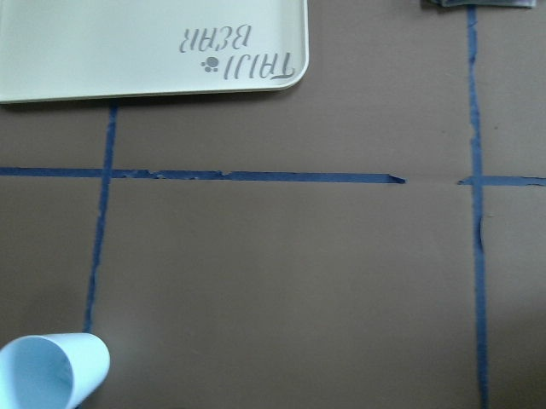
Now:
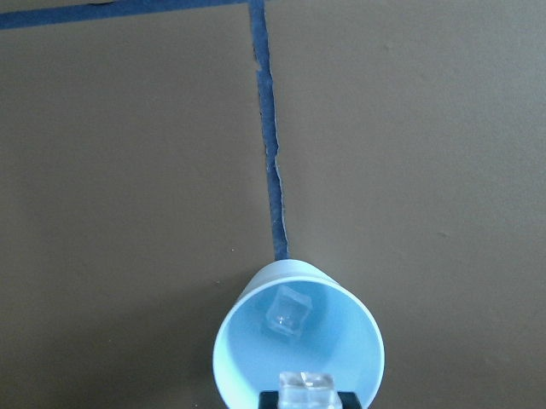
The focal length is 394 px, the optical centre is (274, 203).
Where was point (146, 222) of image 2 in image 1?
[13, 295]
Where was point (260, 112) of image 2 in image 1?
[94, 240]
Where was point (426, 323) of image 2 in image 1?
[168, 393]
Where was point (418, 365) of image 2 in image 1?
out of view
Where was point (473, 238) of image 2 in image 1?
[207, 339]
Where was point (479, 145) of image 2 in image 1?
[218, 279]
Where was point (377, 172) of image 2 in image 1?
[154, 286]
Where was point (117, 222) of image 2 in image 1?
out of view
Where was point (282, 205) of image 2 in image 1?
[94, 298]
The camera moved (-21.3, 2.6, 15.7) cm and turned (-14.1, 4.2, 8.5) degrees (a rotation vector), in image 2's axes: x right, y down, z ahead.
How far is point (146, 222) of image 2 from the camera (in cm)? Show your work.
In image 1: (13, 295)
Lens distortion: small
Without the rotation = (13, 295) rotated by (14.1, -4.2, -8.5) degrees = (-9, 239)
Parallax in x = -9 − 146 = -155 px
Pixels from centre = -9 − 274 = -283 px
Depth = (focal length × move right − pixels from centre × move ahead) ÷ parallax = (394 × (-21.3) − (-283) × 15.7) ÷ (-155) = (-8392.2 − (-4443.1)) ÷ (-155) = -3949.1 ÷ (-155) = 25.5 cm
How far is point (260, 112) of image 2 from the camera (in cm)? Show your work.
In image 1: (94, 240)
Lens distortion: small
Without the rotation = (94, 240) rotated by (14.1, -4.2, -8.5) degrees = (59, 172)
Parallax in x = 59 − 260 = -201 px
Pixels from centre = 59 − 274 = -215 px
Depth = (focal length × move right − pixels from centre × move ahead) ÷ parallax = (394 × (-21.3) − (-215) × 15.7) ÷ (-201) = (-8392.2 − (-3375.5)) ÷ (-201) = -5016.7 ÷ (-201) = 25.0 cm
